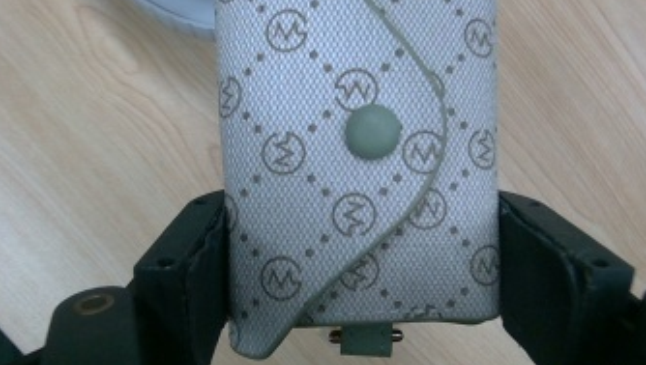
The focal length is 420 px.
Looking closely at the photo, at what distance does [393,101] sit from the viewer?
77mm

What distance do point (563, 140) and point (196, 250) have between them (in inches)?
8.92

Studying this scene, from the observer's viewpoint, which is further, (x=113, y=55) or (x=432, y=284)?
(x=113, y=55)

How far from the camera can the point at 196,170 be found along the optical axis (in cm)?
21.5

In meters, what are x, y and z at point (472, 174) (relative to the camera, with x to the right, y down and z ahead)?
(0.029, -0.001, 0.081)

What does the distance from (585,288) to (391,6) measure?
0.06 meters

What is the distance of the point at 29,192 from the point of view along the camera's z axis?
20.8 centimetres

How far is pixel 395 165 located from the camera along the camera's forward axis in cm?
7.7

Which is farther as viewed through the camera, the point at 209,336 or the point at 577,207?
the point at 577,207

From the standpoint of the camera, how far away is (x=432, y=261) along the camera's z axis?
80mm

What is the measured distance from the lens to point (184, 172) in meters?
0.21

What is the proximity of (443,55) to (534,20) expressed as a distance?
0.636 feet

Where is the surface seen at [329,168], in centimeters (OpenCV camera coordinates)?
(0.1, -0.2, 7.7)

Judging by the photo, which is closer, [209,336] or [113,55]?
[209,336]

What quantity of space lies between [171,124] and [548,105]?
204 millimetres

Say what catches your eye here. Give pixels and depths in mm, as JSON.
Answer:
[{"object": "patterned snap pouch", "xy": [356, 153], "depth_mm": 76}]

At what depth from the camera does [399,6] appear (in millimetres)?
79

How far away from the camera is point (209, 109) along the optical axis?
21.7cm
